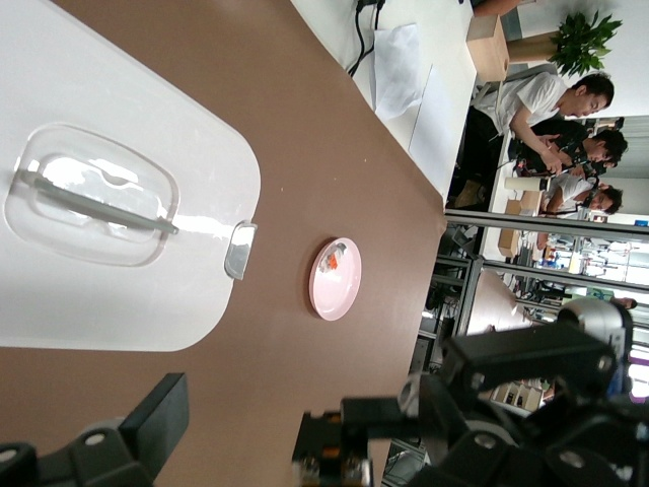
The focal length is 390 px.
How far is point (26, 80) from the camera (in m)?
0.261
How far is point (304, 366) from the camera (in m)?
0.833
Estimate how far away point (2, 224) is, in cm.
26.1
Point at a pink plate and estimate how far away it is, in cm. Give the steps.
Pixel: (335, 283)
Edges: (335, 240), (335, 319)
Apparent size = 319 − 240 = 79 px
Physical size ≈ 17.9 cm
Distance from the camera = focal length × physical size ÷ apparent size = 390 × 17.9 ÷ 79 = 88.4 cm
